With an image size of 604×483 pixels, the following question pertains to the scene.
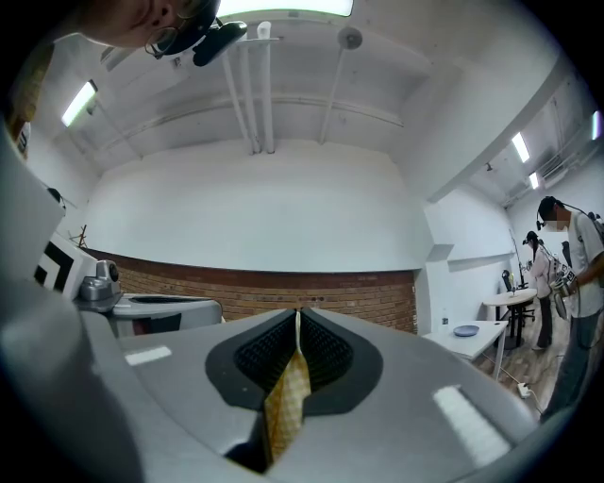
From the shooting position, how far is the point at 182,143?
1509mm

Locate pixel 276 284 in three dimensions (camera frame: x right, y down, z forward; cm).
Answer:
(-20.8, 41.0, 121.8)

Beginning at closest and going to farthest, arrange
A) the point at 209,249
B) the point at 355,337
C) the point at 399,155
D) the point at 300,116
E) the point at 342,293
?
1. the point at 355,337
2. the point at 209,249
3. the point at 342,293
4. the point at 300,116
5. the point at 399,155

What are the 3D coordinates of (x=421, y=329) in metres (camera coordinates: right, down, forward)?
(1.289, 0.978, 1.089)

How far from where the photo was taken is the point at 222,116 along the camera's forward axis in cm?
129.5

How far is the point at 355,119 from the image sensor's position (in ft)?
4.522

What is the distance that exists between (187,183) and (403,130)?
2799mm

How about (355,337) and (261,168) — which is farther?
(261,168)

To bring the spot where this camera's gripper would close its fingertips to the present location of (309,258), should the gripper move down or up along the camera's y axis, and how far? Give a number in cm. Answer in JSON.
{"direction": "down", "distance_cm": 12.1}

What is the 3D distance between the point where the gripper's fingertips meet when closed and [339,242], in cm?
120.0

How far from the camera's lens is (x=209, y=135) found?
149.6 cm

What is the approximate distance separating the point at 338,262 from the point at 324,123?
1.590m

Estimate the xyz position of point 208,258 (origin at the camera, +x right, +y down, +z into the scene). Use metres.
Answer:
(-0.799, 0.172, 1.104)

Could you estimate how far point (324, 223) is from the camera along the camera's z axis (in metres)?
1.301

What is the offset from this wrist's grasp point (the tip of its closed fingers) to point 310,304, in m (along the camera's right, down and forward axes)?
(0.099, 0.530, 1.081)

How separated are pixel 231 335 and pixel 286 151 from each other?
1.884 m

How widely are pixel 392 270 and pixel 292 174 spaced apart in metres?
1.404

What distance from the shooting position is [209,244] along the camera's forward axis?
1140 mm

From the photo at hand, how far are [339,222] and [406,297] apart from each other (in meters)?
1.104

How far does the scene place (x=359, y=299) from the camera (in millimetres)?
1229

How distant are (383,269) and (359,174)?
3.632ft

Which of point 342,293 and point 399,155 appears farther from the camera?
point 399,155

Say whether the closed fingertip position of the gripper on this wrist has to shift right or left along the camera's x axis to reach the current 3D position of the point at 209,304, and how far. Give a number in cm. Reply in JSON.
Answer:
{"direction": "left", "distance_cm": 8.4}

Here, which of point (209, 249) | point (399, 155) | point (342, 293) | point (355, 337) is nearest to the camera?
point (355, 337)

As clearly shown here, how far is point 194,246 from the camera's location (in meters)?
1.121

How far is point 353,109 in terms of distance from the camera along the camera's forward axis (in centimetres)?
127.0
